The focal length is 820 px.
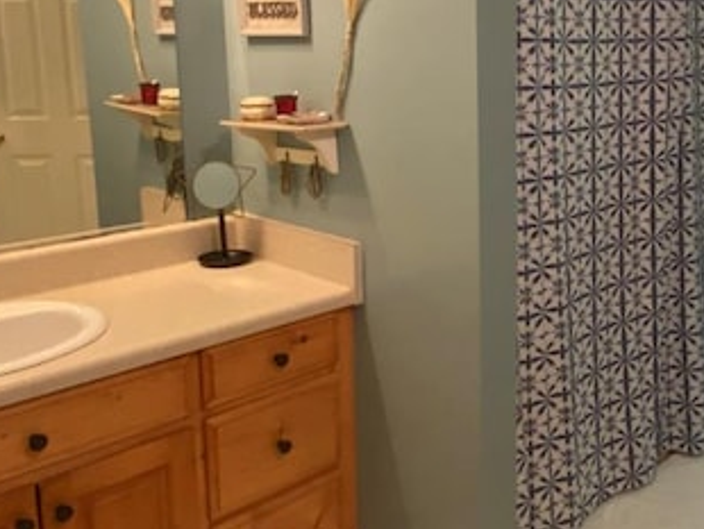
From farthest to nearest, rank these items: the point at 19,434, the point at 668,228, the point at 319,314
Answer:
the point at 668,228, the point at 319,314, the point at 19,434

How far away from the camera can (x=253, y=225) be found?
2341 millimetres

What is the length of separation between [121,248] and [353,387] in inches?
27.7

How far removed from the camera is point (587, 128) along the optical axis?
2183mm

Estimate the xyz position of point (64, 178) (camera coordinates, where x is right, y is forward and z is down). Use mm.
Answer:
(-721, 2209, -229)

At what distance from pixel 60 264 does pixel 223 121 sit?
1.75ft

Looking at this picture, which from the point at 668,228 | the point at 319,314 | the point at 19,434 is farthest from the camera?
the point at 668,228

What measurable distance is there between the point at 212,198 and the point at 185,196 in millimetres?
177

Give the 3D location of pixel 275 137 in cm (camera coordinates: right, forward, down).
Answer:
(-19, 214, -33)

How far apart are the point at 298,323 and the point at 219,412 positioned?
0.26 metres

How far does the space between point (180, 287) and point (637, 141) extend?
136cm

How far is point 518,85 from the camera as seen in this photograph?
6.46ft

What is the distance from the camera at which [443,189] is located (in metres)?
1.79

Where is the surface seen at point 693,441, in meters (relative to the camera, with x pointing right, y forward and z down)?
(1.19, 2.77, 0.62)

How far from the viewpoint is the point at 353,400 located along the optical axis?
214cm

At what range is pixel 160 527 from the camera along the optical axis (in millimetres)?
1872

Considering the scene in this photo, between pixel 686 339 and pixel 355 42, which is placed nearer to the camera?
pixel 355 42

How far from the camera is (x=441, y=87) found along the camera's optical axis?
173 cm

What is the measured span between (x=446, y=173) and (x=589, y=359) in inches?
36.5

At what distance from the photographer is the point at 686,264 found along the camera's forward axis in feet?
8.63

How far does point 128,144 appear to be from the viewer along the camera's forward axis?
2.27m

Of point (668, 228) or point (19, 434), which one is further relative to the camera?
point (668, 228)

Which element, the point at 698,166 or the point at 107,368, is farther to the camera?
the point at 698,166
